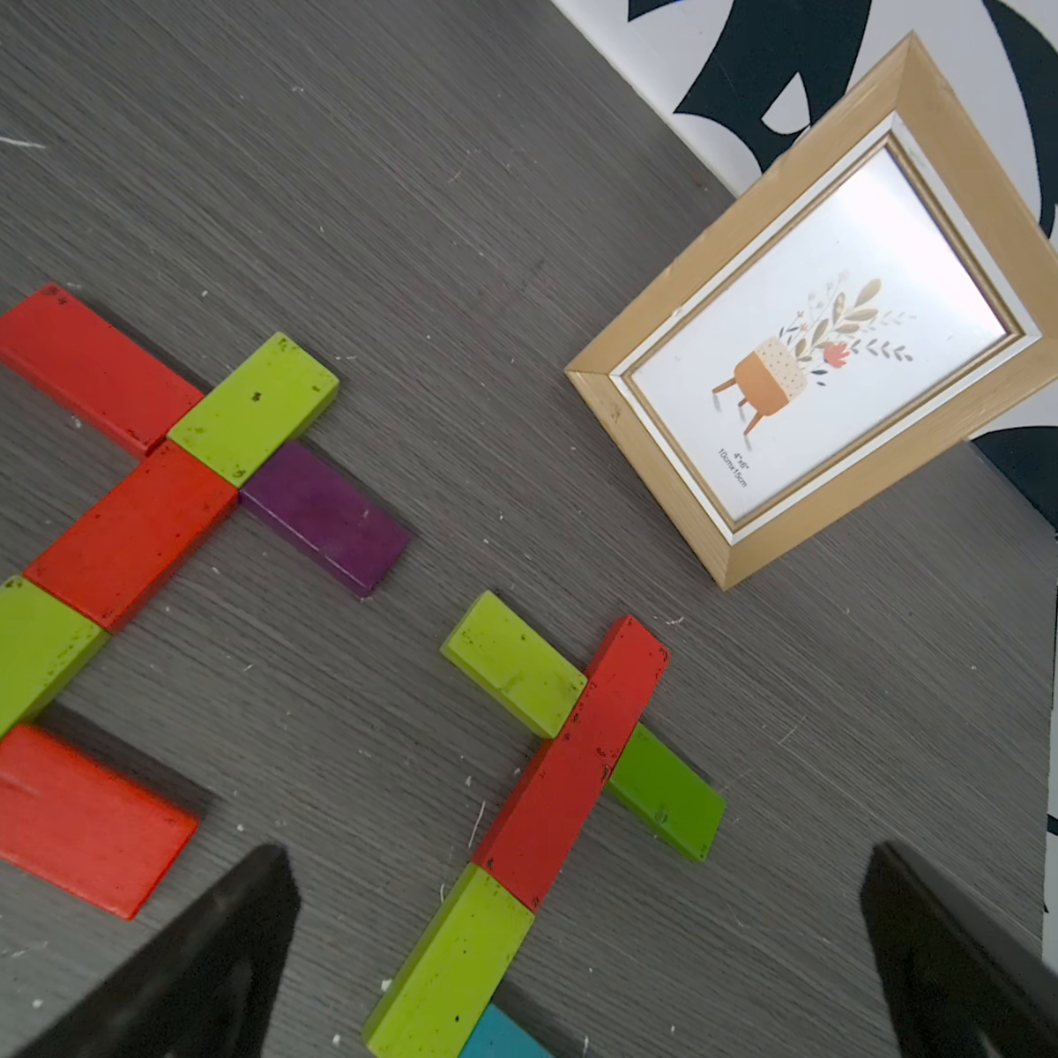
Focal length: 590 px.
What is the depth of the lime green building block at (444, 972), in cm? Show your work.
Actual span ≈ 3.2 cm
Edge pixels: (412, 952), (489, 999)
Span in the image = √((489 − 412)² + (999 − 952)²) = 90 px
Distance from the camera = focal length × actual span / span in the image = 590 × 3.2 / 90 = 21.0 cm
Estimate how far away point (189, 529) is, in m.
0.208
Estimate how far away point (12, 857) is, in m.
0.169
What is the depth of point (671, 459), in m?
0.313
